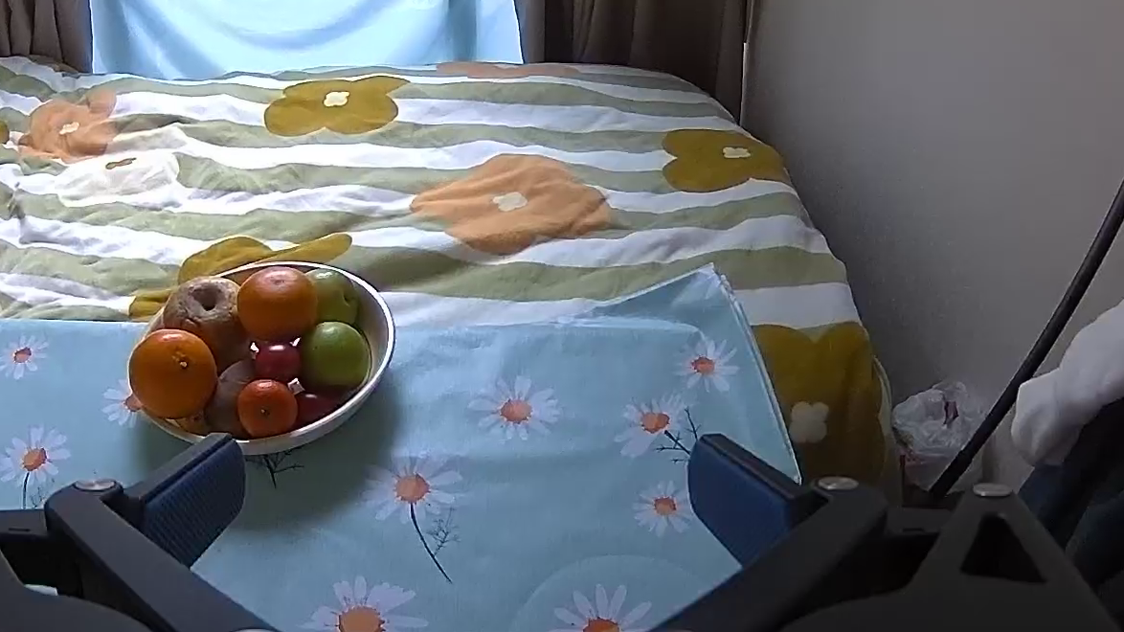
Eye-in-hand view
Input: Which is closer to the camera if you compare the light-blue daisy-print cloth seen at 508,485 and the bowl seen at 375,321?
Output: the light-blue daisy-print cloth
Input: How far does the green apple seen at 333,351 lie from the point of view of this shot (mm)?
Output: 477 millimetres
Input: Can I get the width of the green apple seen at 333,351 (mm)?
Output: 47 millimetres
